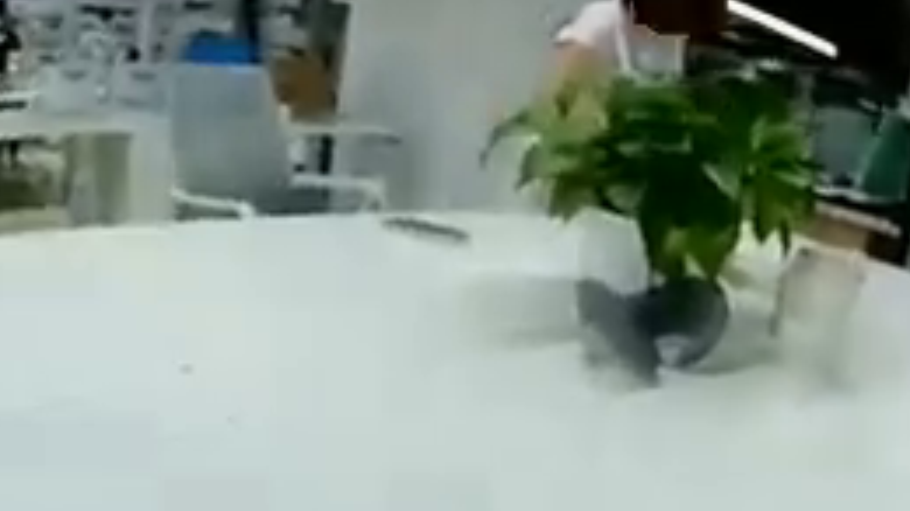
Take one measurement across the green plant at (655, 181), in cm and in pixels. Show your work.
True size ~ 21.8 cm
Edge pixels: (650, 83), (661, 282)
Size in pixels = sqrt((661 - 650)**2 + (282 - 83)**2) = 199 px
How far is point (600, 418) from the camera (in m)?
0.614
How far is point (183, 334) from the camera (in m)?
0.666
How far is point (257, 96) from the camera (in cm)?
188.2
